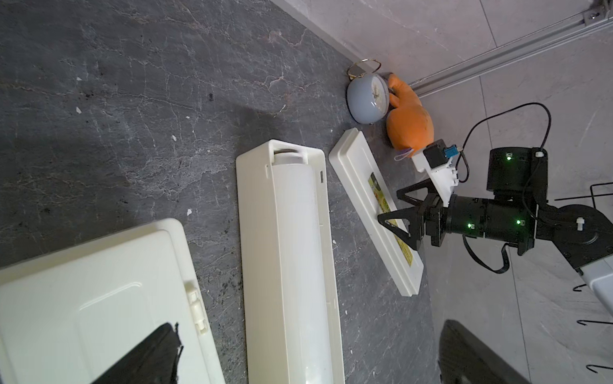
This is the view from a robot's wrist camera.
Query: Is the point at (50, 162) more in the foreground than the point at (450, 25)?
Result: Yep
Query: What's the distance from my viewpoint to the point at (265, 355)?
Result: About 26.8cm
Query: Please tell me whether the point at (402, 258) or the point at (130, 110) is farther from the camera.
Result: The point at (402, 258)
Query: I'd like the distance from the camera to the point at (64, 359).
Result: About 12.3cm
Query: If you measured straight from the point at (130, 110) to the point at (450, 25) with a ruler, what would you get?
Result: About 59.9cm
